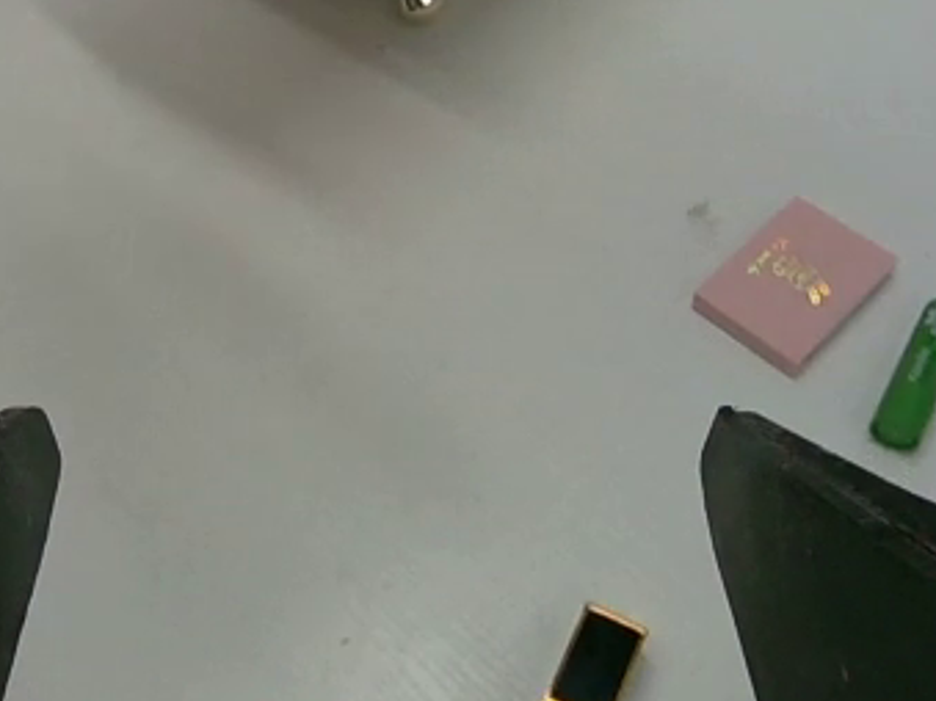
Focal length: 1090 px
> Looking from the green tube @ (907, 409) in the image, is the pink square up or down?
Up.
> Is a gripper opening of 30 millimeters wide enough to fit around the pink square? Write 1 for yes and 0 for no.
0
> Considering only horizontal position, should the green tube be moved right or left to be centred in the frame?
Left.
